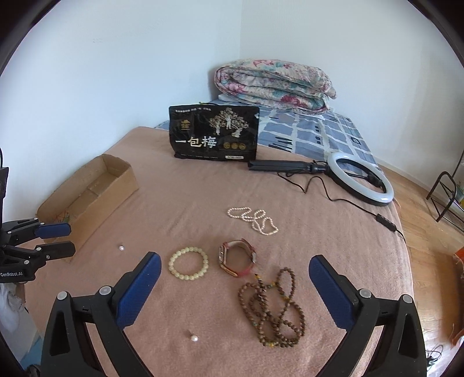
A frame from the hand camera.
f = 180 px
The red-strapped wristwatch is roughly six centimetres across.
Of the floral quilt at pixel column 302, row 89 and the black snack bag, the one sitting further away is the floral quilt.
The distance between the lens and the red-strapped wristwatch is twenty-eight centimetres.
